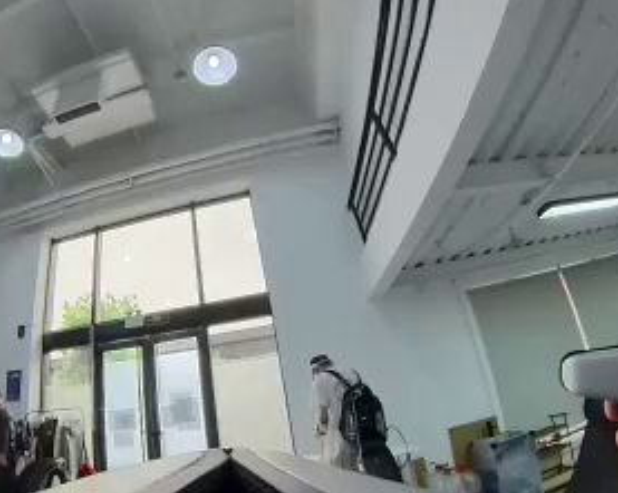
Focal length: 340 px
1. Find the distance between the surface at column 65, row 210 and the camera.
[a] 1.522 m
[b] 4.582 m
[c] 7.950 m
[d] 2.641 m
b
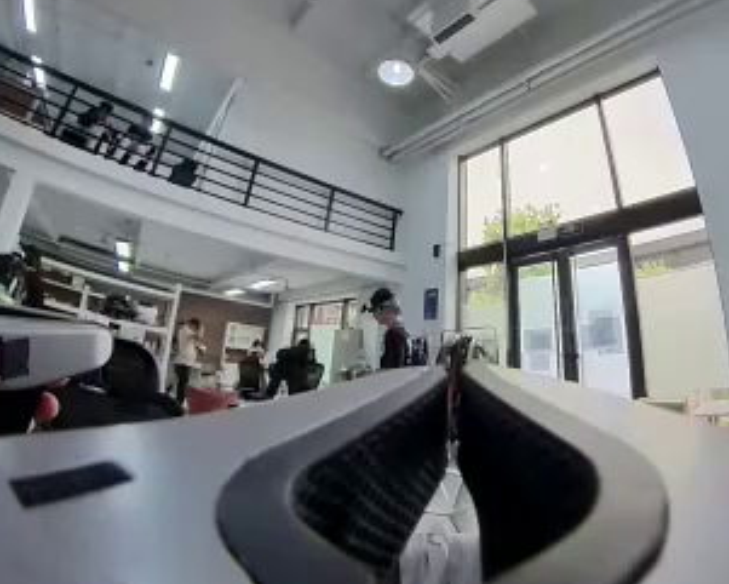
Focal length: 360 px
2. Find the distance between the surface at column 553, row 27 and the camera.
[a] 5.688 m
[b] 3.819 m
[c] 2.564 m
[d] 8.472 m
b
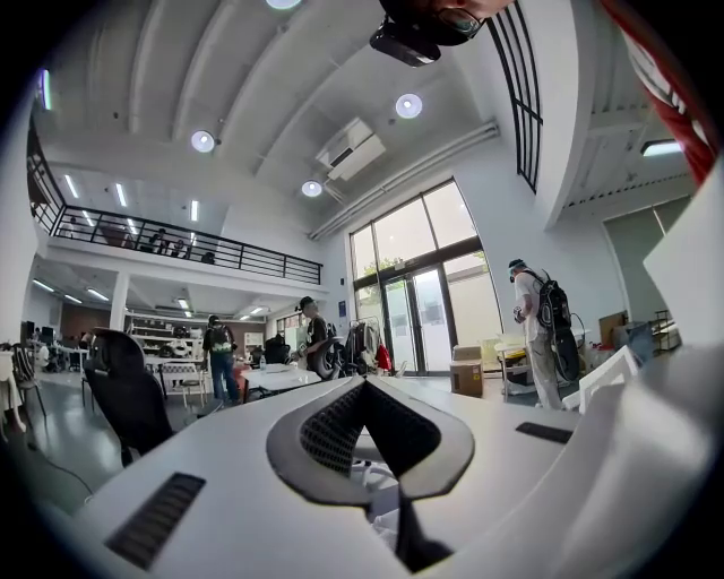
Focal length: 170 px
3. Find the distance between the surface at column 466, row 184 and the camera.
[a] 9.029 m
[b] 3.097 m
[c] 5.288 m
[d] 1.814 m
b
